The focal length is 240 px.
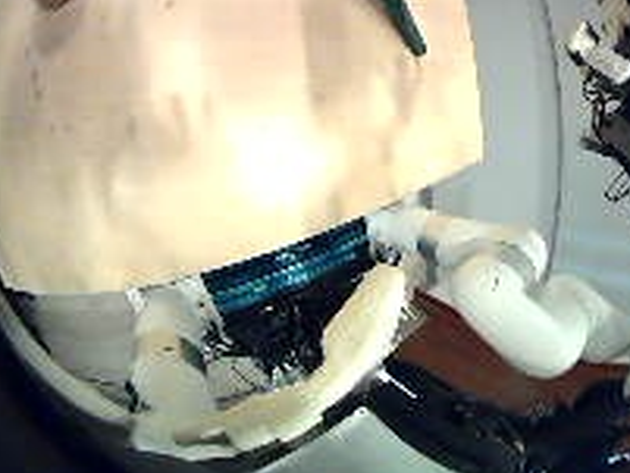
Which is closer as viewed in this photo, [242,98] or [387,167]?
[242,98]

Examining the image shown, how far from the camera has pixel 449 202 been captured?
1315 mm

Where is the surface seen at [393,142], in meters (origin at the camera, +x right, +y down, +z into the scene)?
(0.144, -0.169, 0.405)

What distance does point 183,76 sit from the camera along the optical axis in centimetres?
24.6

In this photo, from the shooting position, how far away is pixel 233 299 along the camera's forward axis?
451 mm

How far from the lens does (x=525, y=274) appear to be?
0.773ft

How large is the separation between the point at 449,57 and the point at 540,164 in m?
0.767

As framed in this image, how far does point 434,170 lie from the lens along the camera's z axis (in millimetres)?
481

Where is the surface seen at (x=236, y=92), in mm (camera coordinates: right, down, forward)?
(-115, -176, 277)

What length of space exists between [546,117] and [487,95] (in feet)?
1.026

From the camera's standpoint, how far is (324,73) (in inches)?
12.05

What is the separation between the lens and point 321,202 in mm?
391

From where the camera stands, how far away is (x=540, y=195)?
0.796 metres

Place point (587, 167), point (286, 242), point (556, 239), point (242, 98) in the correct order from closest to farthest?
point (242, 98), point (286, 242), point (587, 167), point (556, 239)

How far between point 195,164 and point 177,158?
0.085 ft

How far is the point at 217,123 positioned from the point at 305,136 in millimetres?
127

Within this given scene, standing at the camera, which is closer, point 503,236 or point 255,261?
point 503,236

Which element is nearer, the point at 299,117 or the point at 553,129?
the point at 299,117

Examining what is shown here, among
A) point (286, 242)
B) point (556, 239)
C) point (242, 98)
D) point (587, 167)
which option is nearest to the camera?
point (242, 98)

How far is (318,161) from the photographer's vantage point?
1.186 feet

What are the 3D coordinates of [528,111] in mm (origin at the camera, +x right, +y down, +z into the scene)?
(903, -440, 647)

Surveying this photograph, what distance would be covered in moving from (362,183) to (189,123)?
28.5 centimetres

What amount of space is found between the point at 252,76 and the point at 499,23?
3.657ft
